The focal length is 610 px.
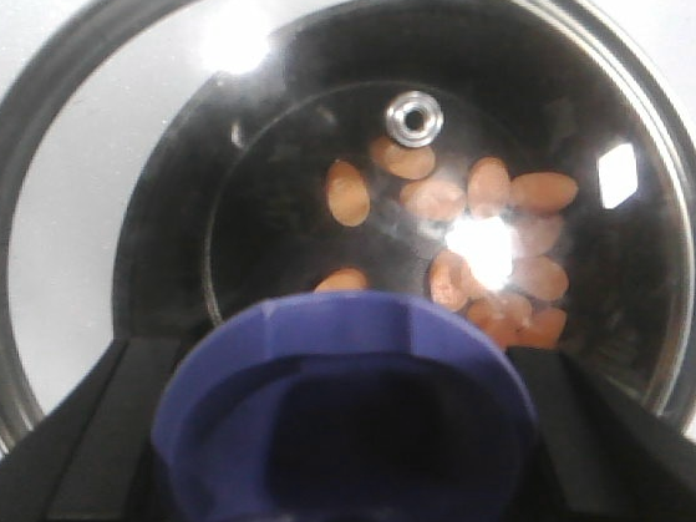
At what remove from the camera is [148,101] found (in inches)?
9.34

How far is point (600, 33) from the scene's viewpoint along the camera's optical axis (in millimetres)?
138

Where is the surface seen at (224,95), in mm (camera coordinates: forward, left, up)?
(225, 45, 61)

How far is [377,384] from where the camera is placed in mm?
86

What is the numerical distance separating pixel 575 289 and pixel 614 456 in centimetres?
17.6

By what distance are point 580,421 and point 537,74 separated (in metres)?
0.159

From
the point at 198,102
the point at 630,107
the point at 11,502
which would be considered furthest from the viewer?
the point at 198,102

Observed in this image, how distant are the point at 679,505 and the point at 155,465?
0.065 meters

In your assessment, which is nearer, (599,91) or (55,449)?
(55,449)

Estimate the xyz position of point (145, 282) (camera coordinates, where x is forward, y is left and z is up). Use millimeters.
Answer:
(248, 82, -9)

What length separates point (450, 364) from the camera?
0.268ft

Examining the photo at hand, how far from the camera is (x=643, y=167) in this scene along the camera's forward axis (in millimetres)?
143

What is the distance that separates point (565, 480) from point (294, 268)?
7.13 inches

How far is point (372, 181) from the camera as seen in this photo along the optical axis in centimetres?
24.6

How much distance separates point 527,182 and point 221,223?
12.4 cm

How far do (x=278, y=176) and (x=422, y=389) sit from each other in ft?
0.565

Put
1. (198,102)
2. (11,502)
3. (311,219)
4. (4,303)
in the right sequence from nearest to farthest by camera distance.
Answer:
(11,502) → (4,303) → (198,102) → (311,219)

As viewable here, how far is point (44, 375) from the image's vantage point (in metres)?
0.252

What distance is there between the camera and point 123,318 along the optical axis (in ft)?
0.823

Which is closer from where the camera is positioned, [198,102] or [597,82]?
[597,82]

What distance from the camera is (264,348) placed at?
0.080 m

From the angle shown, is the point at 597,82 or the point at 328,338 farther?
the point at 597,82

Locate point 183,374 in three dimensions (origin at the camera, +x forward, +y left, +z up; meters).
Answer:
(0.080, 0.021, -0.015)
